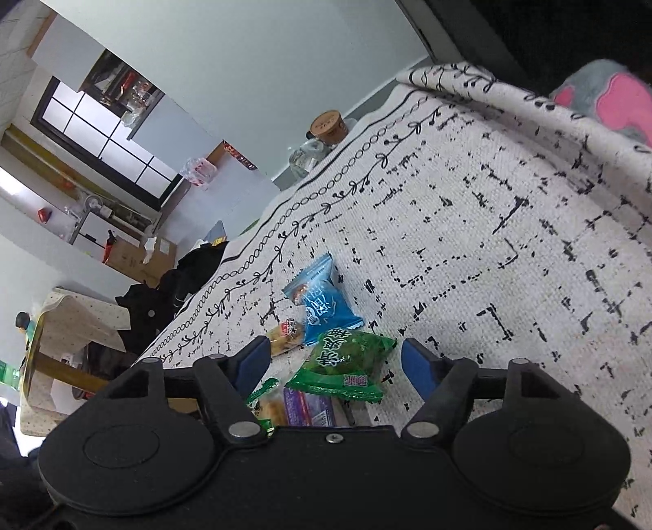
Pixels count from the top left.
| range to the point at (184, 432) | 5.0 cm |
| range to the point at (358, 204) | 25.9 cm |
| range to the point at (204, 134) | 204.6 cm |
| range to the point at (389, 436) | 5.6 cm |
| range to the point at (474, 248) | 17.5 cm |
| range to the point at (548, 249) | 13.8 cm |
